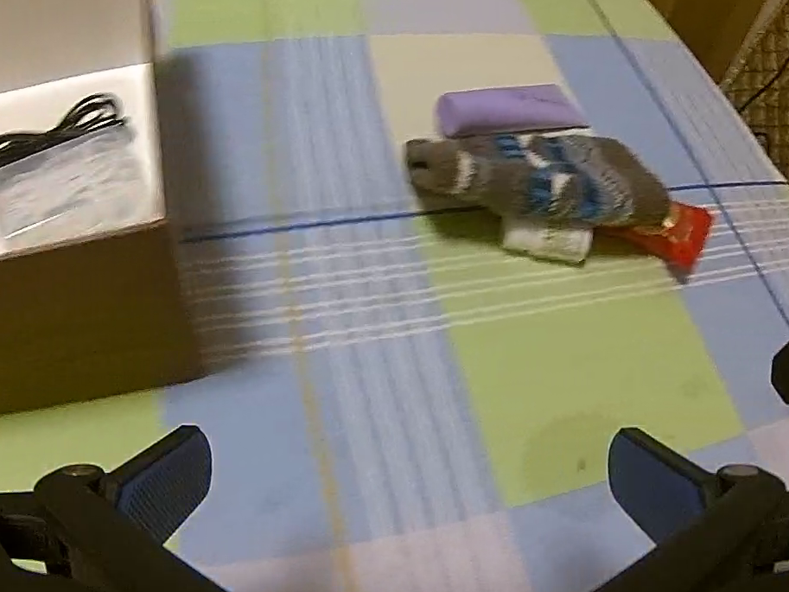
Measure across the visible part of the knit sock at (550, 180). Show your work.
Actual size: about 14.2 cm
Endpoints: (411, 180), (658, 180)
Size in the image = 658 - 411 = 247 px
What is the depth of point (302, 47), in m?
0.441
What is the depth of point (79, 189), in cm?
31.1
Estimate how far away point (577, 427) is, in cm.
30.5
